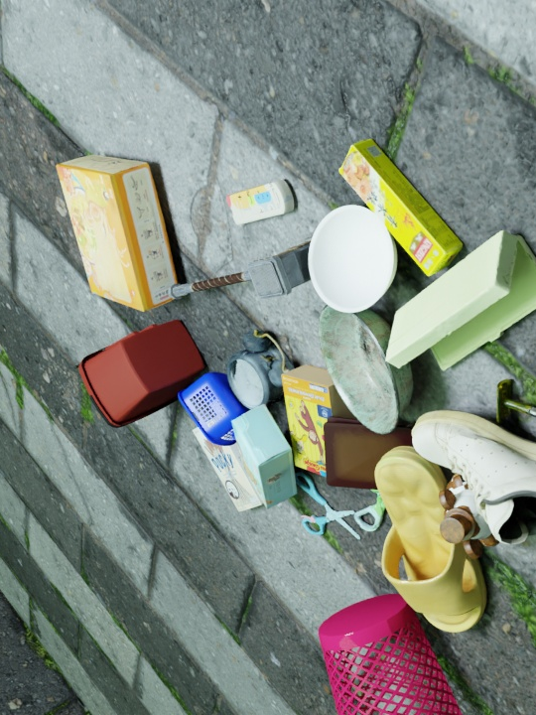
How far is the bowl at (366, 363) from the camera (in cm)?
101.1
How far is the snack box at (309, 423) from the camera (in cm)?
113.5
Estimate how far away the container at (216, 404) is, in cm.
125.0
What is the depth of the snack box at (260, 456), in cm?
121.7
